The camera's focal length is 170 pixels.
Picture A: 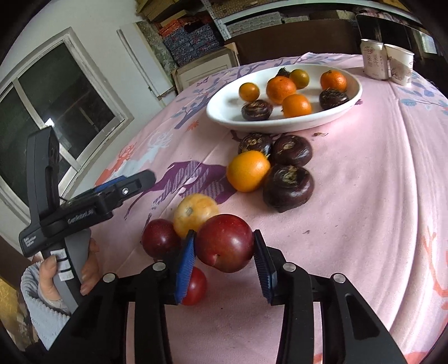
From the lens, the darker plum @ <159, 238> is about 0.142 m away.
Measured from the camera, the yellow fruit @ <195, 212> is 0.140 m away.
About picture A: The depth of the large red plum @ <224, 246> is 0.097 m.
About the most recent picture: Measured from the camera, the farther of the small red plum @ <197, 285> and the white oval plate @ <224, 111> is the white oval plate.
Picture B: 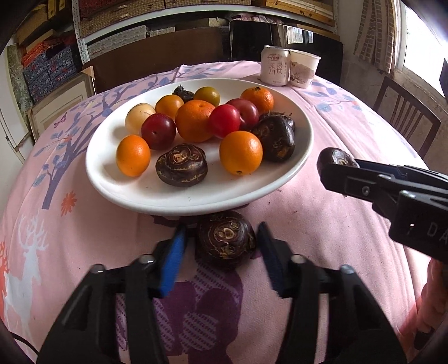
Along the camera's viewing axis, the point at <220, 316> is 0.088 m out.
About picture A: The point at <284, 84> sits 0.201 m from the camera.
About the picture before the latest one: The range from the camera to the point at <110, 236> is 0.222 m.
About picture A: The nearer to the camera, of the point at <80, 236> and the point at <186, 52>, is the point at <80, 236>.
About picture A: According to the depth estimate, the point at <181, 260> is 0.083 m from the camera.
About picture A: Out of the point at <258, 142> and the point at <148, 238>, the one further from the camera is the point at <258, 142>.
